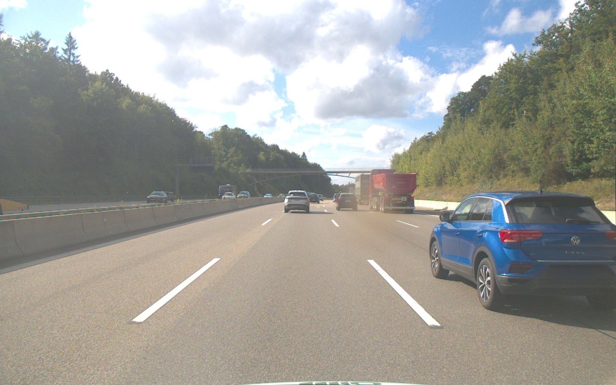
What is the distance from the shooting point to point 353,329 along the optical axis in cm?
578

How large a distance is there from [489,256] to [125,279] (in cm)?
597

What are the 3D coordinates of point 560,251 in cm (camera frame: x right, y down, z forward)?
(257, 61, 538)

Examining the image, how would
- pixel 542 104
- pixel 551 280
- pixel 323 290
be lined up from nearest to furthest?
pixel 551 280 → pixel 323 290 → pixel 542 104

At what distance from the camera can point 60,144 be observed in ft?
231

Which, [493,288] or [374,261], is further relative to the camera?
[374,261]

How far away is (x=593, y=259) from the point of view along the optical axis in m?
5.18

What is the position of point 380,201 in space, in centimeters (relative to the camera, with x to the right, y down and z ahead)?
(568, 100, 4396)

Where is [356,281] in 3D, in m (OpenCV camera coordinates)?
(0.76, 1.54, 9.12)

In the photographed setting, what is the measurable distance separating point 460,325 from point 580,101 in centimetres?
3076

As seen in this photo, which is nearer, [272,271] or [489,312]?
[489,312]

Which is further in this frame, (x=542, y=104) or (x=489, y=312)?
(x=542, y=104)

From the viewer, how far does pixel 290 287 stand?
27.9ft

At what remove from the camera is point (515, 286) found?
6.20m

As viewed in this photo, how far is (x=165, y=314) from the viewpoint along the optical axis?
21.4ft

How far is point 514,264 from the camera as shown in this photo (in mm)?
6111

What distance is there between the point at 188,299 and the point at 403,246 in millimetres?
8519

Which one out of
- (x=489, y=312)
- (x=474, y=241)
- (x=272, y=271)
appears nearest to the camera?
(x=489, y=312)

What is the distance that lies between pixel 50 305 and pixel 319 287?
12.9 ft

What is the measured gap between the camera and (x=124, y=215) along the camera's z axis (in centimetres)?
1858

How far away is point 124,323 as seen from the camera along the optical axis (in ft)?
19.9

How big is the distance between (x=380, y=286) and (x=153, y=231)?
43.3 feet

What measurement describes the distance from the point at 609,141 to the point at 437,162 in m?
47.2
